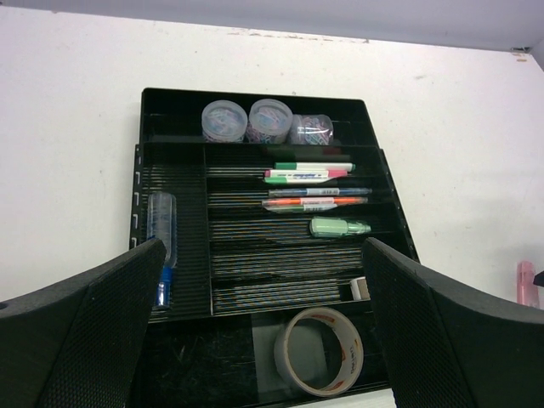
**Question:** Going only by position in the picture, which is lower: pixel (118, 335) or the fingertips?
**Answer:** pixel (118, 335)

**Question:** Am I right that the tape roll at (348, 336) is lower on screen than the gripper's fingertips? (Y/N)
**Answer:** Y

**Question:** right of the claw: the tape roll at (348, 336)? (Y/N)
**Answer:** Y

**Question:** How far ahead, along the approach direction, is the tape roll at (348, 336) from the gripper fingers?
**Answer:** roughly 2.1 inches

